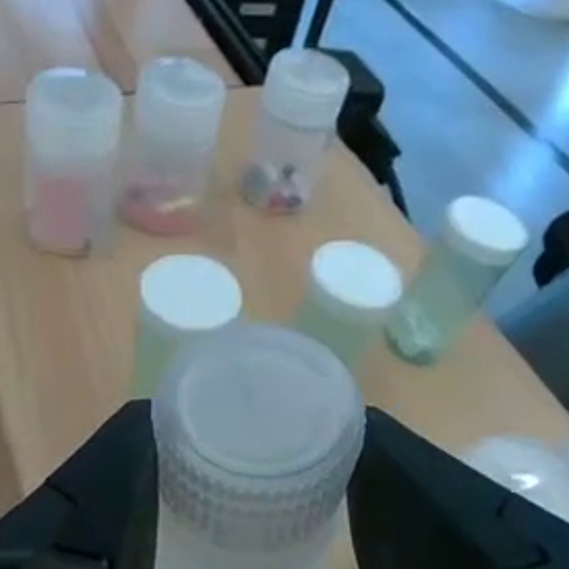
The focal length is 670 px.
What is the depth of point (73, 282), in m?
0.254
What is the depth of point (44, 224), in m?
0.252
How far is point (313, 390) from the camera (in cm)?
10.2
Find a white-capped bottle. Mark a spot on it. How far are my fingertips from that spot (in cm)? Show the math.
Where the fingertips would meet: at (265, 442), depth ~ 11.0 cm
White-capped bottle: at (305, 92), depth ~ 26.0 cm
Ahead = object depth - fingertip depth = 26.0 - 11.0 = 15.0 cm
Right of the fingertips ~ 3.0 cm
Down from the fingertips ~ -11.0 cm
Total distance = sqrt(ahead**2 + right**2 + down**2) = sqrt(15.0**2 + 3.0**2 + (-11.0)**2) = 18.8 cm
